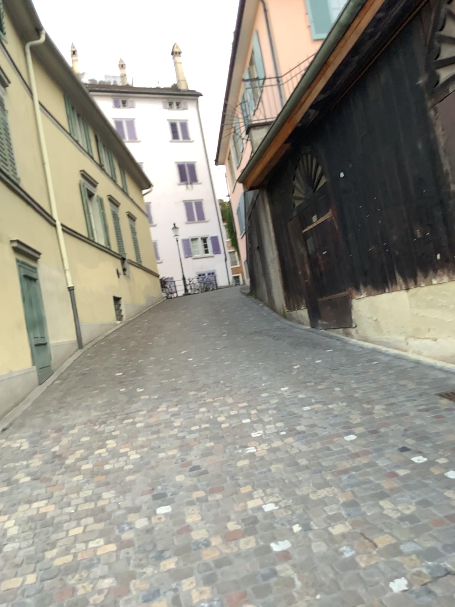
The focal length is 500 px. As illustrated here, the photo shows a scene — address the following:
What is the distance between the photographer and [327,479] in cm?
324

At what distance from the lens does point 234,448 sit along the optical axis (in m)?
4.00

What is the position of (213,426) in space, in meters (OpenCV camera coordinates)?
(-0.14, 1.14, 4.58)

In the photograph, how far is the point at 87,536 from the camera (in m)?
2.96

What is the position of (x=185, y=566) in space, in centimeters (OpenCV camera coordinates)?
(-22, 132, 251)

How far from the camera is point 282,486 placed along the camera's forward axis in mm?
3238

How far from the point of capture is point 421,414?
410 cm

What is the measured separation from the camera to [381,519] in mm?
2670

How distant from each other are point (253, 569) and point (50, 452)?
275 centimetres

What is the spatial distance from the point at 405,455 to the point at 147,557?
71.1 inches

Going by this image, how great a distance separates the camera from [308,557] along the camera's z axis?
2.44 meters

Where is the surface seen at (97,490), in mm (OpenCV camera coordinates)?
(-929, 1337, 3568)

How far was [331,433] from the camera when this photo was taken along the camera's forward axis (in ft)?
13.1

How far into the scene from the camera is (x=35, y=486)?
3.82 metres
